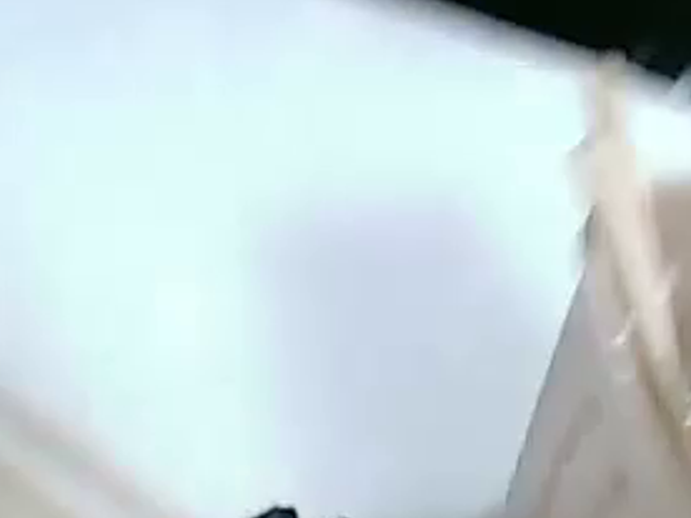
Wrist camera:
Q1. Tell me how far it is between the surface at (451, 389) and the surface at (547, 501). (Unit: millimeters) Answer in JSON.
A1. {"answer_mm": 91}

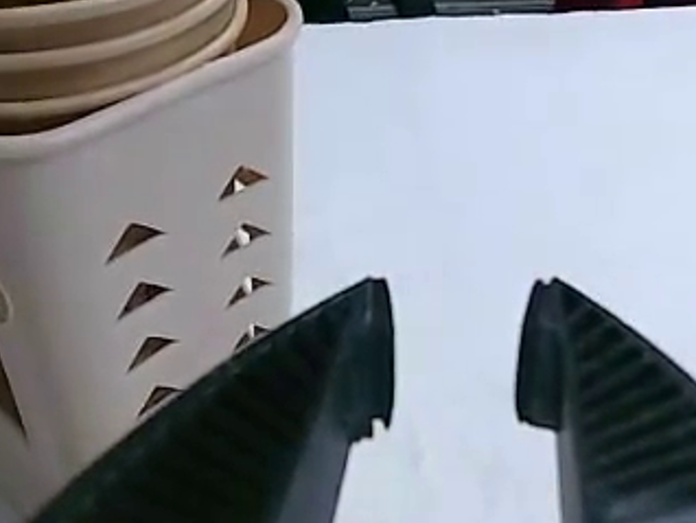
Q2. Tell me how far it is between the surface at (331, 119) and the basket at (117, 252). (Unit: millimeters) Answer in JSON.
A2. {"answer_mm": 248}

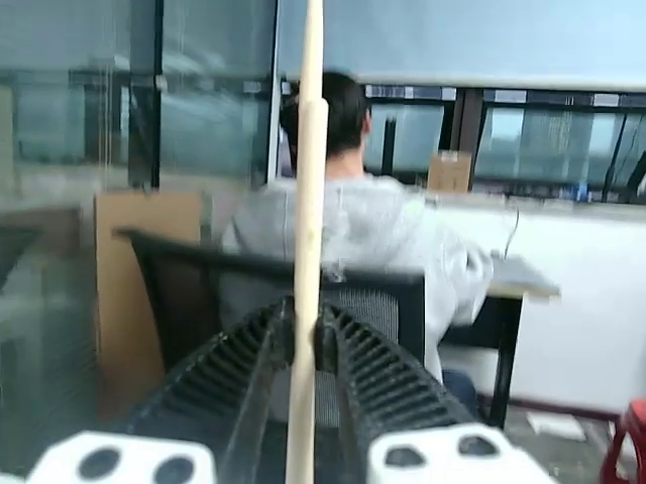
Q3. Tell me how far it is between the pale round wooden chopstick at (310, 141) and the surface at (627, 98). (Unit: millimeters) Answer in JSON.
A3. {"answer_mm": 2091}

